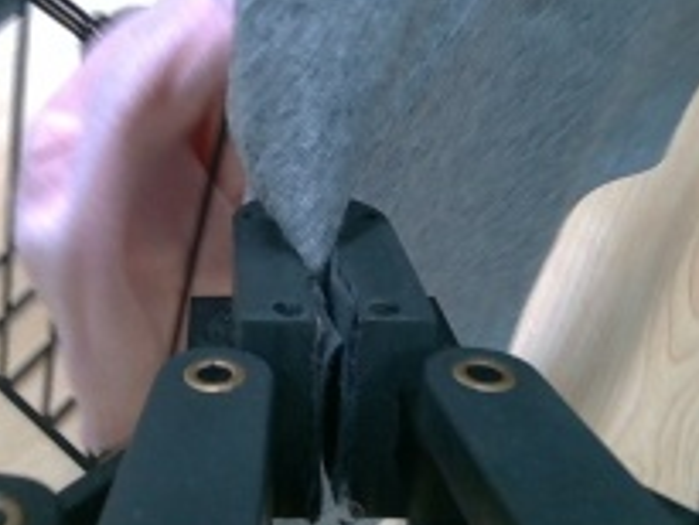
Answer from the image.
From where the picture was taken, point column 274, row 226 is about 10.8cm away.
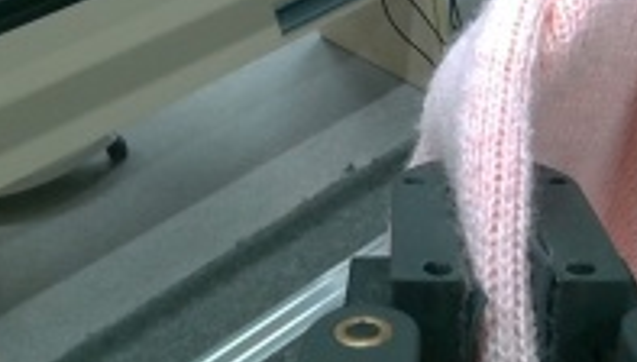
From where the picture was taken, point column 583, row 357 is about 7.8cm away.
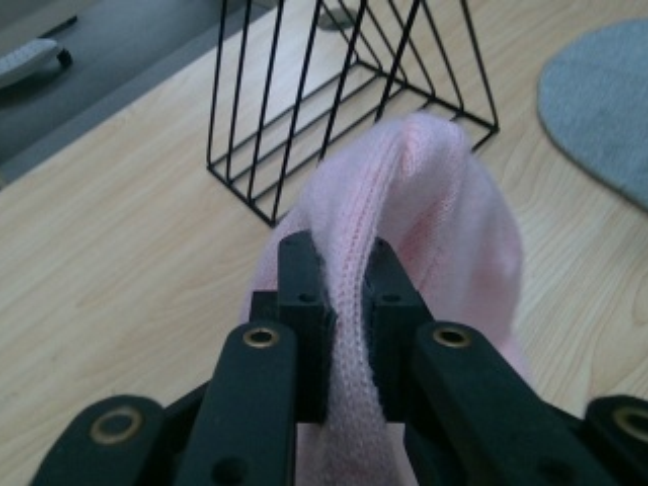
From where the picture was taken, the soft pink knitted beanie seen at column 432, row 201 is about 13.1cm away.
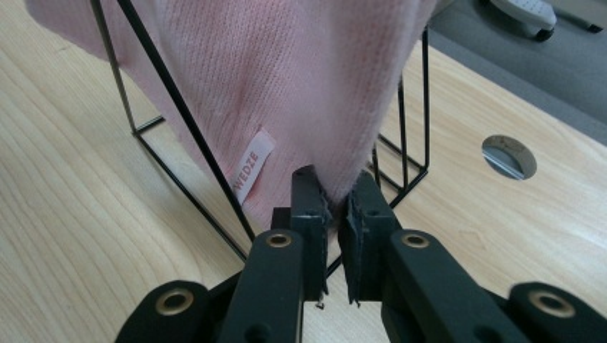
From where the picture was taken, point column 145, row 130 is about 26.1cm away.
